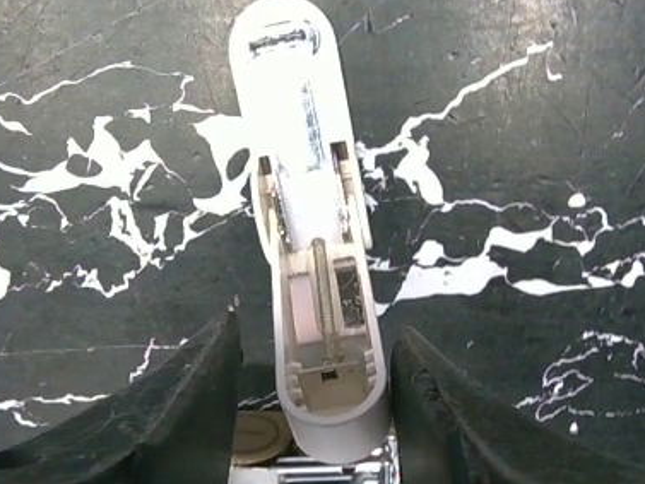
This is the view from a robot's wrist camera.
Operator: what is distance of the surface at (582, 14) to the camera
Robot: 17.4 centimetres
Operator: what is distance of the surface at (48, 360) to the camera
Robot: 20.2 centimetres
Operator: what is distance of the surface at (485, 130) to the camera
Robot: 18.2 centimetres
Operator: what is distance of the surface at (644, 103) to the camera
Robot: 18.0 centimetres
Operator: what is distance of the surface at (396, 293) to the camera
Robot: 19.5 centimetres
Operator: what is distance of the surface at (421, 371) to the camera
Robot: 11.2 centimetres
